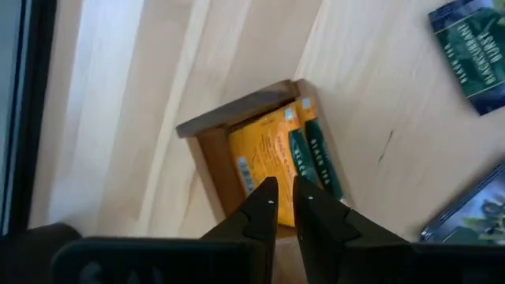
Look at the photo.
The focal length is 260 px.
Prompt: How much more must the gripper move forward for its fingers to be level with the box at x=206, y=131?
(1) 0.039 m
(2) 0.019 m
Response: 1

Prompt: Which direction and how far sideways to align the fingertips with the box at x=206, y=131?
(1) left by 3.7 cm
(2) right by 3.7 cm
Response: 1

